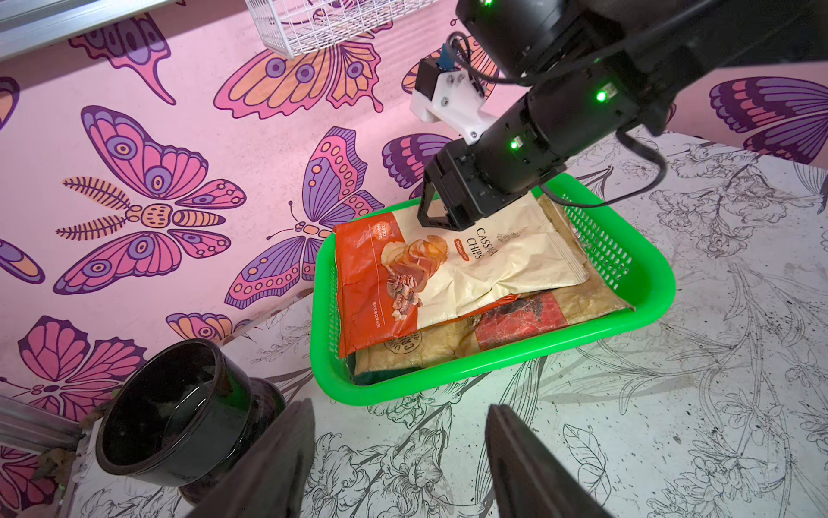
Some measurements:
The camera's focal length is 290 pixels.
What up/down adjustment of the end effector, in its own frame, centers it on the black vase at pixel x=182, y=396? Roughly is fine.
down by 14 centimeters

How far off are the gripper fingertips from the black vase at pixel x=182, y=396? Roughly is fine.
27 centimeters

